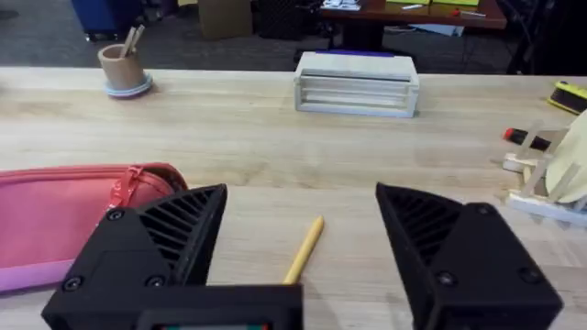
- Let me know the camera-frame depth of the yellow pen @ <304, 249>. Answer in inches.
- About 12.9 in.
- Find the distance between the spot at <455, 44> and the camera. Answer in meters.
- It's roughly 2.892 m from the lens.
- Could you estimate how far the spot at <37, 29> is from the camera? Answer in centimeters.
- Its depth is about 344.8 cm.
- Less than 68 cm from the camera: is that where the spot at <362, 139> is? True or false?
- true
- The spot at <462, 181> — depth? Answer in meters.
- It's about 0.410 m away.
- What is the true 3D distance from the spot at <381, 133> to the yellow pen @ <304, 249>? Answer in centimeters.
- Around 23.3 cm, point to point.
